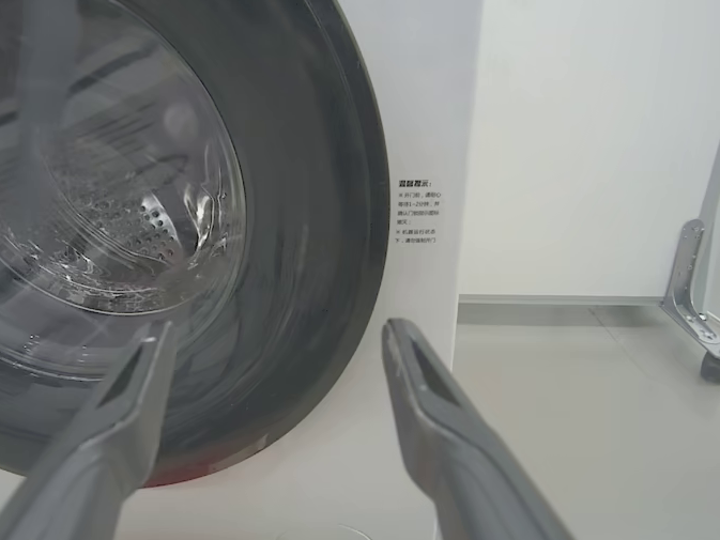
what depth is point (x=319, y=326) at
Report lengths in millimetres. 390 mm
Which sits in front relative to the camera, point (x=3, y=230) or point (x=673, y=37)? point (x=3, y=230)
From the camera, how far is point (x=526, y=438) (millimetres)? 816 mm
